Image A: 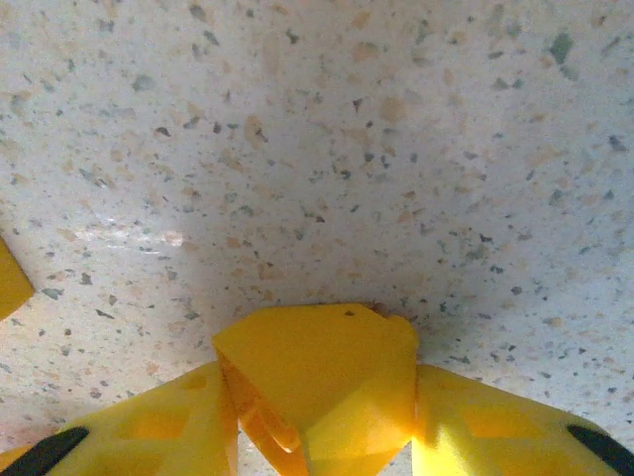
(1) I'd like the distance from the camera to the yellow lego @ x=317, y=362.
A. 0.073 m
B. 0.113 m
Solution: A
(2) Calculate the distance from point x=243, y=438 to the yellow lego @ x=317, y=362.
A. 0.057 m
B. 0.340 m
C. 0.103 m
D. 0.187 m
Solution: A
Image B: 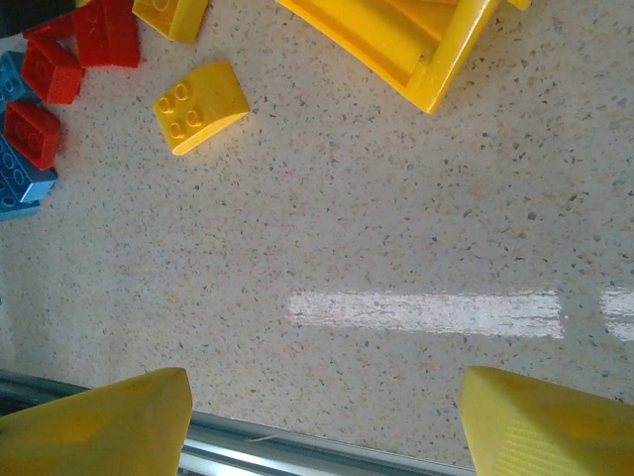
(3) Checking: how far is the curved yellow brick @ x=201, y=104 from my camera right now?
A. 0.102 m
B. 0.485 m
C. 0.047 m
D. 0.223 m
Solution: D
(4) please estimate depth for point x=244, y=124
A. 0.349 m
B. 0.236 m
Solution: B
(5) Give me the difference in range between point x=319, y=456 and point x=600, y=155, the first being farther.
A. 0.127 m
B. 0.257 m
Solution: A
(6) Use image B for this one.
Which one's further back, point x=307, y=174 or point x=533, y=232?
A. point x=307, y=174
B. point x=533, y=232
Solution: A
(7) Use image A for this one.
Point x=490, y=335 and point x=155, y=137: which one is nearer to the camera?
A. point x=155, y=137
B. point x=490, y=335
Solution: A
